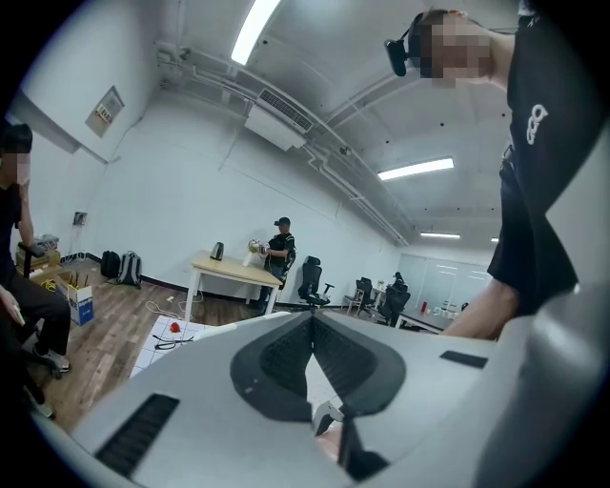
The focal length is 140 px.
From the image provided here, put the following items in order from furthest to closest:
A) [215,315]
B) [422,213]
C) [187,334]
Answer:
[422,213]
[215,315]
[187,334]

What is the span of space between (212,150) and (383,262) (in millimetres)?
5780

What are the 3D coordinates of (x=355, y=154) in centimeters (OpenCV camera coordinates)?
(78.7, -142.6, 205.4)

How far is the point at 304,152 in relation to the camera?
9.182 feet

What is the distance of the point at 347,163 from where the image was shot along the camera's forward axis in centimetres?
269.3

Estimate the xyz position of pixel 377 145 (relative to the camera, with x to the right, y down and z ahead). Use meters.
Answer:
(1.403, -1.944, 2.376)

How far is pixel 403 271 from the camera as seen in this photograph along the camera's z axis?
4925 millimetres

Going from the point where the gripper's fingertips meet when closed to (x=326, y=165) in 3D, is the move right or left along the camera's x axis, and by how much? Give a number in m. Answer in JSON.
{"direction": "right", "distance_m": 0.341}

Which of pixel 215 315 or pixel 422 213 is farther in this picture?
pixel 422 213

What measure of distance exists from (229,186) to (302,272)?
6.930ft

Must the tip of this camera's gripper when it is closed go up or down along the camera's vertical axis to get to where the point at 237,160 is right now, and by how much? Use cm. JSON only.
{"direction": "up", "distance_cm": 144.3}

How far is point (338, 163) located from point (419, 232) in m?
3.368

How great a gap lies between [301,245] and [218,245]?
5.359 feet

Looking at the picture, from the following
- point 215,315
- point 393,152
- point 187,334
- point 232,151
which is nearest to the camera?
point 187,334

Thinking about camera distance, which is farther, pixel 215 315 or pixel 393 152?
pixel 393 152

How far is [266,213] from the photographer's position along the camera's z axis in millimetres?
2484

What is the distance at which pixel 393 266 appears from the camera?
5252 mm

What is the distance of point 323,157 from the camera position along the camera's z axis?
2354 mm

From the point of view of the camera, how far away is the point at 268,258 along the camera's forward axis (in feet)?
7.399

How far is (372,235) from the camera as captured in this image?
4333 mm

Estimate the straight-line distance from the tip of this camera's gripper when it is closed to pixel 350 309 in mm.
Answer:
4067

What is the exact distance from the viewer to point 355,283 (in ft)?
13.330

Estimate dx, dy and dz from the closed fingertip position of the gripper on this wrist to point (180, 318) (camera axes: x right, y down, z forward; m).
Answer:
(-1.475, 0.829, 1.122)

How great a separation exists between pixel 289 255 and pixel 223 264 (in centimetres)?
98.5

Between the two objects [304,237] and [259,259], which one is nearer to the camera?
[259,259]

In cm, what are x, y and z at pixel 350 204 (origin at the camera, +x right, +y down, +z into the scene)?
(114.0, -102.2, 366.8)

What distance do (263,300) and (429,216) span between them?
561.5 centimetres
